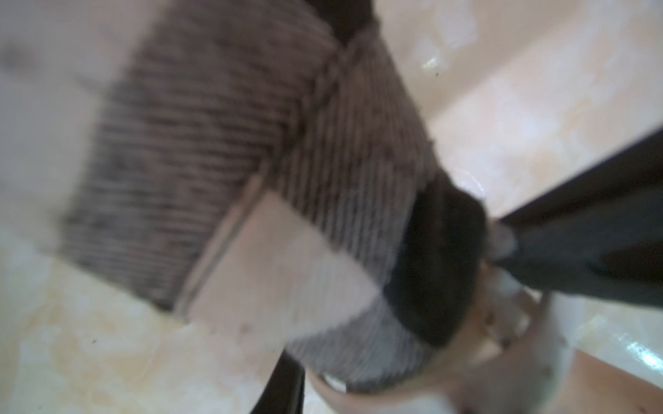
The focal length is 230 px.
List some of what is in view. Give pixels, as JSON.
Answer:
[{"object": "pale band", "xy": [552, 333]}]

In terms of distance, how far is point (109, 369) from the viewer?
0.307 ft

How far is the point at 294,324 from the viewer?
0.048m

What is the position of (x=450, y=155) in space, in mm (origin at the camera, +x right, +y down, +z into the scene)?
(46, -17, 87)

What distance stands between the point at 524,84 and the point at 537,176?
0.034 metres

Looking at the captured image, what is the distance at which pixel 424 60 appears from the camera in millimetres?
80

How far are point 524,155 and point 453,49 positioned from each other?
47 millimetres

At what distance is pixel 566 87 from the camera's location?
0.086 m

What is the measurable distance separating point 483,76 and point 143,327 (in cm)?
15.6

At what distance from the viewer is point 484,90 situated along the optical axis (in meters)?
0.084

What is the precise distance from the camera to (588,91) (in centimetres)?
8.7

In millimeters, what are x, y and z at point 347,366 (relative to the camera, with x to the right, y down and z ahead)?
(5, 37, 56)

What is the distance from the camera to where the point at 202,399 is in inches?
3.94

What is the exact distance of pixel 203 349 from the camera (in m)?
0.095

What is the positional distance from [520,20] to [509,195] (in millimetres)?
58
